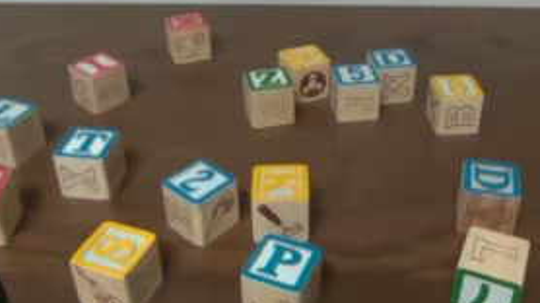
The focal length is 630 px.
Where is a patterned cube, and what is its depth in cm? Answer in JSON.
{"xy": [199, 191], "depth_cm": 33.2}
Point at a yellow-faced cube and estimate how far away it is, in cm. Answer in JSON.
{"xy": [280, 179], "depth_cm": 34.2}
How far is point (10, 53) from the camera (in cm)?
52.7
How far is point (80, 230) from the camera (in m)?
0.35
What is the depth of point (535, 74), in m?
0.52
